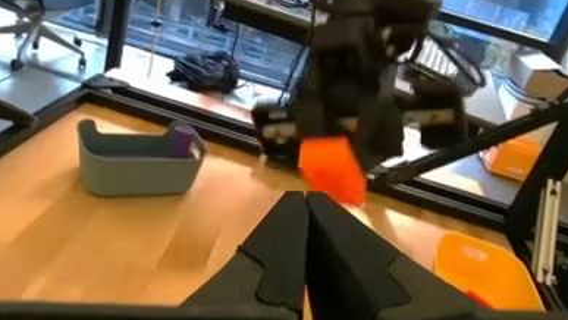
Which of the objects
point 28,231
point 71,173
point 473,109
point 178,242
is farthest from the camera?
point 473,109

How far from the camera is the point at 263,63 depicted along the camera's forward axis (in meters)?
3.361

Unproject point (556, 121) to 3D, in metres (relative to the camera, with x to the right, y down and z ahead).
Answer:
(0.394, -0.057, 0.698)

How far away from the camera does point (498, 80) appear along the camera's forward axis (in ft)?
11.213

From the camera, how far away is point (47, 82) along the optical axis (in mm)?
2677

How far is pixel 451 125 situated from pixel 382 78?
0.235 feet

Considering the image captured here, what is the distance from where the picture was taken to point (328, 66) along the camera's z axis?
42.9 centimetres

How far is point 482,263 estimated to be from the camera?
0.609 m

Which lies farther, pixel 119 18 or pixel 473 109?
pixel 119 18

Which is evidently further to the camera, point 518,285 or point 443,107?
point 518,285

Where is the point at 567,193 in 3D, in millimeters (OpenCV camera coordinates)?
(1934, 221, 3338)

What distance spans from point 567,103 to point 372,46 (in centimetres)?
41.4

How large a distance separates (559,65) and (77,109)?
133.08 inches

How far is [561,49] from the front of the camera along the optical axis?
10.750ft

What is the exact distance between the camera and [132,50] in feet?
11.032

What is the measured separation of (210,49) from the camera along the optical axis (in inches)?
137.43

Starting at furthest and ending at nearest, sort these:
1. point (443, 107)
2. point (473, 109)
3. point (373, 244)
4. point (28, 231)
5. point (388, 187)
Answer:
point (473, 109) → point (388, 187) → point (28, 231) → point (443, 107) → point (373, 244)

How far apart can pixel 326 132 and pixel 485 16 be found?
10.887 ft

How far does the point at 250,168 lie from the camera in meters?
0.732

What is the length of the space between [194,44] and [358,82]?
3258 millimetres

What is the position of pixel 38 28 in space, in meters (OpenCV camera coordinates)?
(-1.567, -0.839, 2.904)

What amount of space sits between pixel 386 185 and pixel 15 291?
54.0 centimetres

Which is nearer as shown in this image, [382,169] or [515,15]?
[382,169]
